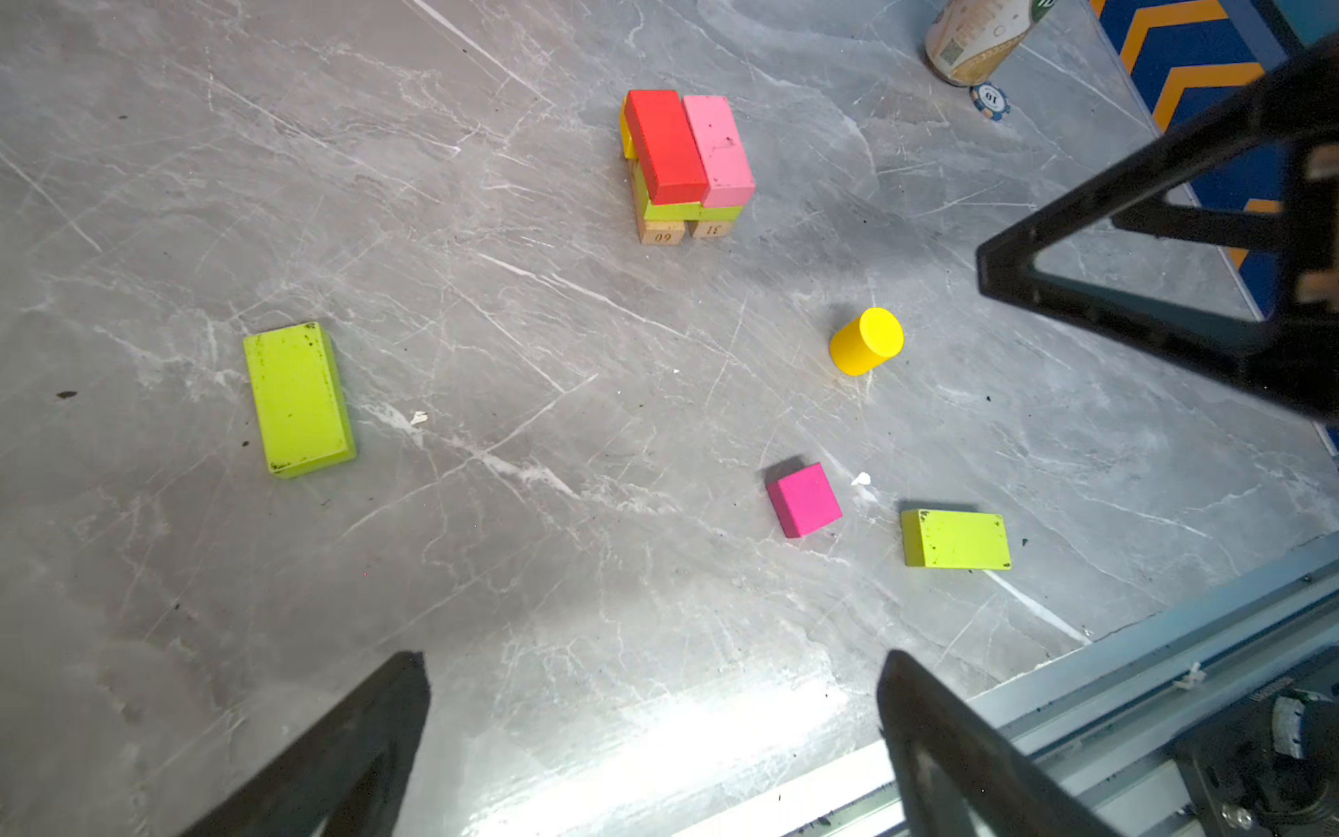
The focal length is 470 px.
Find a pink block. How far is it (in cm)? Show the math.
Position in the image: (718, 141)
Edges: (710, 96), (730, 206)
Apparent size = sqrt((730 - 710)**2 + (206 - 96)**2) = 112 px
Actual size ~ 6.4 cm
Depth = focal length * actual size / apparent size = 470 * 6.4 / 112 = 26.9 cm
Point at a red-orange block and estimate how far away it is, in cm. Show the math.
Position in the image: (653, 109)
Edges: (648, 91), (683, 202)
Apparent size = sqrt((683 - 648)**2 + (202 - 91)**2) = 116 px
Actual size ~ 6.3 cm
Depth = focal length * actual size / apparent size = 470 * 6.3 / 116 = 25.5 cm
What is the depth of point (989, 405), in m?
0.323
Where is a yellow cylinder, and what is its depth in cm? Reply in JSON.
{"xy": [872, 341], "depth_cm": 27.4}
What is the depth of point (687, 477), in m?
0.256
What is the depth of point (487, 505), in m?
0.228
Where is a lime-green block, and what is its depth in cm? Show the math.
Position in the image: (290, 356)
Edges: (282, 328), (314, 469)
Apparent size = sqrt((314 - 282)**2 + (469 - 328)**2) = 145 px
Actual size ~ 6.2 cm
Depth = focal length * actual size / apparent size = 470 * 6.2 / 145 = 20.1 cm
